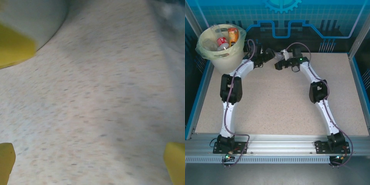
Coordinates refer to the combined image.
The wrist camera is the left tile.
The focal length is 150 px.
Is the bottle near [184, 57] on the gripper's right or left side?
right
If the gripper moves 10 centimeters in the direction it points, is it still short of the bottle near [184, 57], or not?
no
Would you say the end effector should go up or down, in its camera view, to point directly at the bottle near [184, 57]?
up
